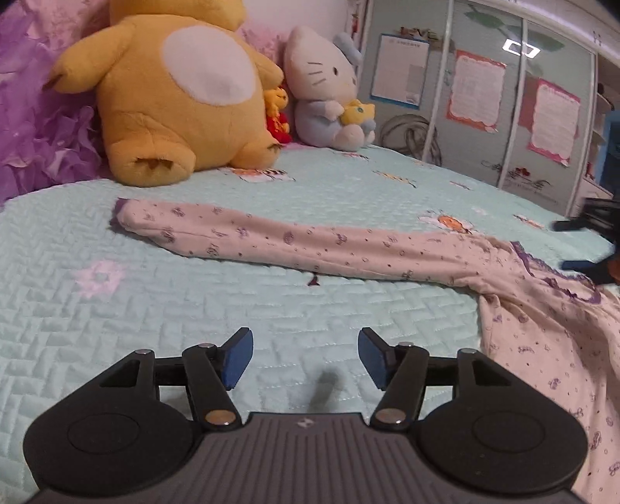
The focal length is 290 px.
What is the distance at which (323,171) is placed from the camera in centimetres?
66.6

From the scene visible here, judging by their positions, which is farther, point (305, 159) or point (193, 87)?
point (305, 159)

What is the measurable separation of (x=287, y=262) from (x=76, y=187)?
1.190ft

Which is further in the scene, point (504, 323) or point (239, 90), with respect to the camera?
point (239, 90)

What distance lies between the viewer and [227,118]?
484 millimetres

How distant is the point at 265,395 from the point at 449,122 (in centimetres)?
243.7

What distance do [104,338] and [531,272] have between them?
20.86 inches

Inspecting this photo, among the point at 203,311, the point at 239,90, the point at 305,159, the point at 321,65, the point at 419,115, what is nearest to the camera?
the point at 203,311

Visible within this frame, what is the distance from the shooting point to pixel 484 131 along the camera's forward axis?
178.9cm

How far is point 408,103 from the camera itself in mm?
1987

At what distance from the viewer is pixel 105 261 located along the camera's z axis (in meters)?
0.225

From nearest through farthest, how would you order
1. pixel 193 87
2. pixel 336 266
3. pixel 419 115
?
pixel 336 266
pixel 193 87
pixel 419 115

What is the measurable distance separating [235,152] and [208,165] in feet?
0.226

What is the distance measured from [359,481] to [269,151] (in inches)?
25.67

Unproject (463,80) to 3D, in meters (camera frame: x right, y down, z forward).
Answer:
(1.262, -1.453, 1.693)

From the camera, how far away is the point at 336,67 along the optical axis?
1000 millimetres

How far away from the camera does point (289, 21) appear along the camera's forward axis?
0.959 m

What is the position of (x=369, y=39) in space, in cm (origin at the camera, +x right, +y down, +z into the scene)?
(55.3, -190.2, 186.6)

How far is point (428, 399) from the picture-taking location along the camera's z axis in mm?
157

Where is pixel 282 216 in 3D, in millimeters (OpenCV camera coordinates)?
(-29, -63, 383)

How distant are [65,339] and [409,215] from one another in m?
0.506

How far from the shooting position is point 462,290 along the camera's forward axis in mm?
288

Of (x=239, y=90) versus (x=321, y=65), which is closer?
(x=239, y=90)
